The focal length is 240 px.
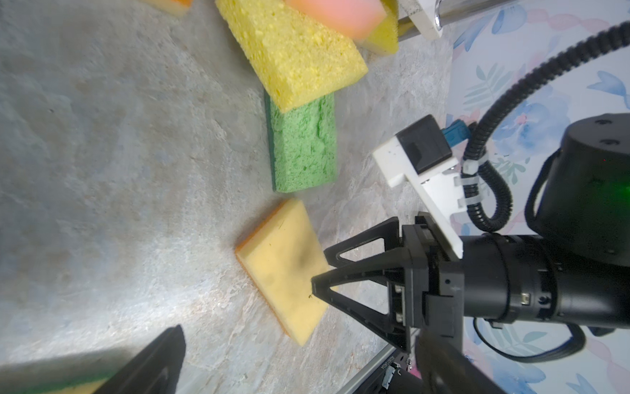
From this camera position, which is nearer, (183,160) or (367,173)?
(183,160)

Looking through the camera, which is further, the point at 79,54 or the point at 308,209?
the point at 308,209

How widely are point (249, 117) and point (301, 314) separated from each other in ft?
0.557

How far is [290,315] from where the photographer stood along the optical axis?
212 mm

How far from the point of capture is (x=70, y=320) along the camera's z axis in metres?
0.115

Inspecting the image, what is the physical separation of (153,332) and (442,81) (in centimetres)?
66.1

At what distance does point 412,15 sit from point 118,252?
0.343 m

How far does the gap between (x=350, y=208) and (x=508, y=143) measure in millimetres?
514

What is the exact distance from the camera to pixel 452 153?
0.168 meters

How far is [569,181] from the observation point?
0.142 metres

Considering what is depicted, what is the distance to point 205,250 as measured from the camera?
6.67 inches

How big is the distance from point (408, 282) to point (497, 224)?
0.090 meters

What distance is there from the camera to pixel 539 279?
16.4 centimetres

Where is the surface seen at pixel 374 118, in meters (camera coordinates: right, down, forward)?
(0.082, -0.102, 0.346)

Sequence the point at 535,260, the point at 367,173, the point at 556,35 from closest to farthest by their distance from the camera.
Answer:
the point at 535,260
the point at 367,173
the point at 556,35

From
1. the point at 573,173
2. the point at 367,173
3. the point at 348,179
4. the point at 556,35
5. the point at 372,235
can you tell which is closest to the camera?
the point at 573,173

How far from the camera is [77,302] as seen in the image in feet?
0.384

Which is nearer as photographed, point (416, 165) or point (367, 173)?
point (416, 165)

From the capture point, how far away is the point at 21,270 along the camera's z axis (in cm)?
10.2

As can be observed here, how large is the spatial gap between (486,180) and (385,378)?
37.7 cm

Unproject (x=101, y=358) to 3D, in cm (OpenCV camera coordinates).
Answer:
(-12.1, 8.5, 12.6)

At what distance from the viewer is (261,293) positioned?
0.696 ft

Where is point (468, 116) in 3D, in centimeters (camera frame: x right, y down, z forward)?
(39.2, -19.3, 65.2)
